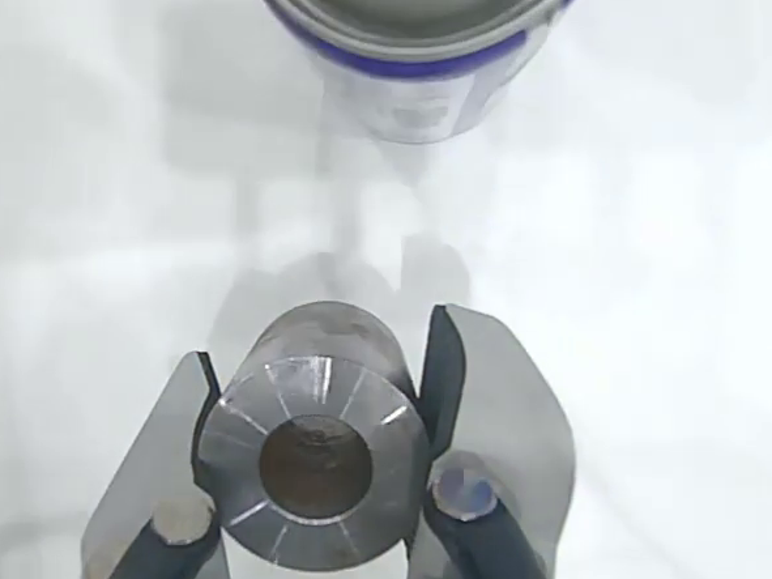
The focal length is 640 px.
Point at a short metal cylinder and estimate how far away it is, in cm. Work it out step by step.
Location: (315, 443)
Endpoints: (201, 469), (417, 411)
Span in pixels = √((417 − 201)² + (469 − 411)²) = 224 px
True span ≈ 3.5 cm
Distance from the camera = focal length × true span / span in pixels = 640 × 3.5 / 224 = 10.0 cm
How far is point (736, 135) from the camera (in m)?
0.149
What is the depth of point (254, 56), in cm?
16.0
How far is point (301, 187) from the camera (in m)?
0.167
